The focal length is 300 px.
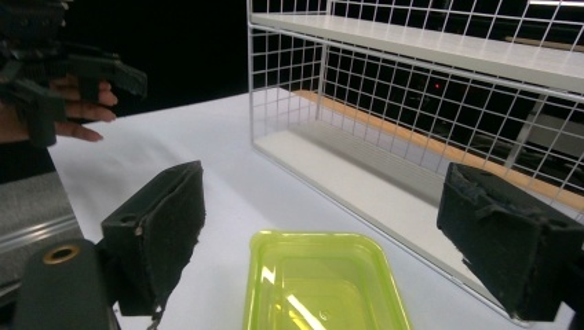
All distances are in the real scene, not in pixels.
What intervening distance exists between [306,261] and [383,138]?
1.197 feet

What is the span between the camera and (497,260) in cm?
6.8

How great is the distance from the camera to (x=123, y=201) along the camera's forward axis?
35.8 centimetres

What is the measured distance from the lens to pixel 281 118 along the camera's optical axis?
0.607 m

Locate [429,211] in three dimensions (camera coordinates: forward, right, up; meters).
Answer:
(0.358, 0.165, -0.056)

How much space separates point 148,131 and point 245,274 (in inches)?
13.96

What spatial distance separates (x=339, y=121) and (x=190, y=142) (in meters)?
0.283

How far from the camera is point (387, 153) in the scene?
47.7 cm

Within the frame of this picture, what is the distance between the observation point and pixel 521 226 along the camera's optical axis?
0.061 metres

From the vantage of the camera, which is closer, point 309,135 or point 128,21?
point 309,135

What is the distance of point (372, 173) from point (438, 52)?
7.60 inches

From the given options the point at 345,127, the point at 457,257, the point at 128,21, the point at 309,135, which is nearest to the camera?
the point at 457,257

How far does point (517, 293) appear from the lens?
62 millimetres

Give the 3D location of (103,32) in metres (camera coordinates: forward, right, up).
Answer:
(0.821, -0.518, 0.367)

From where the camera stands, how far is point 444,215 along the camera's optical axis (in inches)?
3.41

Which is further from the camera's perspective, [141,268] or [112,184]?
[112,184]

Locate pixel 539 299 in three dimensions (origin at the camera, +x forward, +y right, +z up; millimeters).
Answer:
(61, 50, -27)

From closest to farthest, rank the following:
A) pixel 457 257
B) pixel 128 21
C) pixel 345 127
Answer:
pixel 457 257 < pixel 345 127 < pixel 128 21

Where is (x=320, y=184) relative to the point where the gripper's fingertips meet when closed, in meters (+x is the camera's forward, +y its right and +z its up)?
(0.282, 0.029, -0.020)

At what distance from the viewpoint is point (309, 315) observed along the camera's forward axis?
22.3 cm

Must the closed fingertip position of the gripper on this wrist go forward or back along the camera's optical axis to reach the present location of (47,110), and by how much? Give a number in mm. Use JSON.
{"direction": "forward", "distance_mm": 116}

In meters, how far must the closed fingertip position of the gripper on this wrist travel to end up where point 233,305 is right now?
0.191

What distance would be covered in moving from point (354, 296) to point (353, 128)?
14.30 inches

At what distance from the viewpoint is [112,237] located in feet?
0.202

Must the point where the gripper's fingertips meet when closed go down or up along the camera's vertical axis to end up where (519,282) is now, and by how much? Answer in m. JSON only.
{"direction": "down", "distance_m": 0.018}

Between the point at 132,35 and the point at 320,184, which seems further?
the point at 132,35

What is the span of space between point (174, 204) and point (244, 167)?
1.221ft
